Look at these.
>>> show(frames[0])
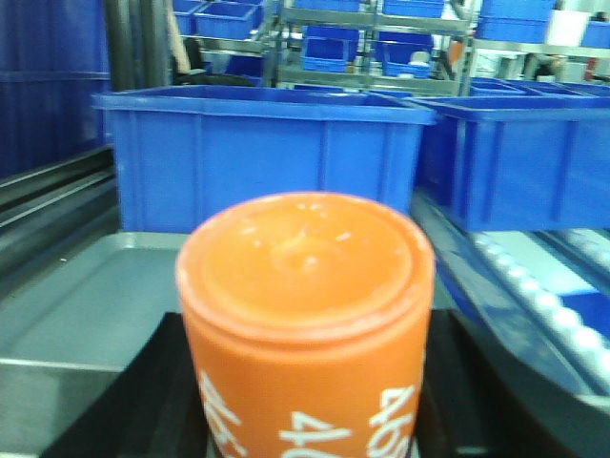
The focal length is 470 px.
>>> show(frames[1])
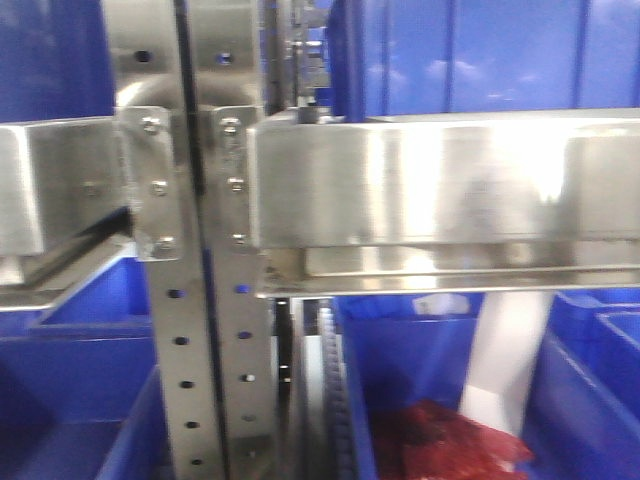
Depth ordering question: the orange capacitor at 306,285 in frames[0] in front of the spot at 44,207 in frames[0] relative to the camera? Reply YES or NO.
YES

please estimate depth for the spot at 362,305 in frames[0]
roughly 7.1 cm

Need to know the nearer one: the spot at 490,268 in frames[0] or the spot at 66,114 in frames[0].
the spot at 490,268 in frames[0]

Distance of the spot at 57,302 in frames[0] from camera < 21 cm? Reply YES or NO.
NO

